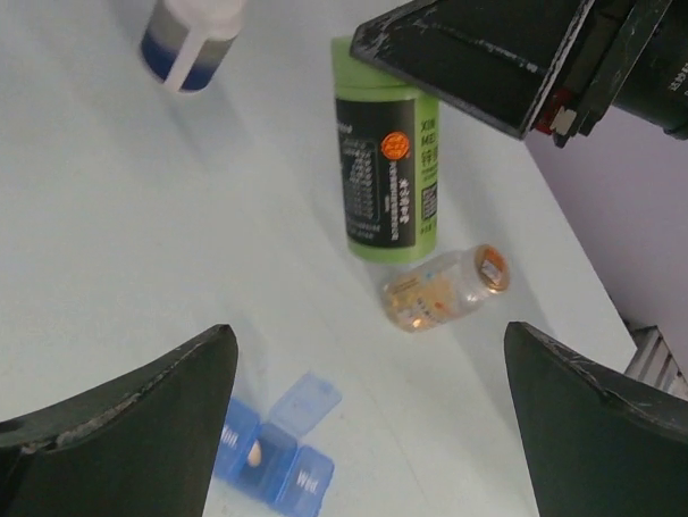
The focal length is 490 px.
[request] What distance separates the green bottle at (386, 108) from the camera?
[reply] 20.3 cm
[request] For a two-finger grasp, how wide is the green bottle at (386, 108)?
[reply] 4.4 cm
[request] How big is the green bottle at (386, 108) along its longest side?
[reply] 8.5 cm
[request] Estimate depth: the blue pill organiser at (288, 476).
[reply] 28.1 cm
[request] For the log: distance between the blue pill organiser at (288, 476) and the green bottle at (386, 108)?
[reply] 20.9 cm
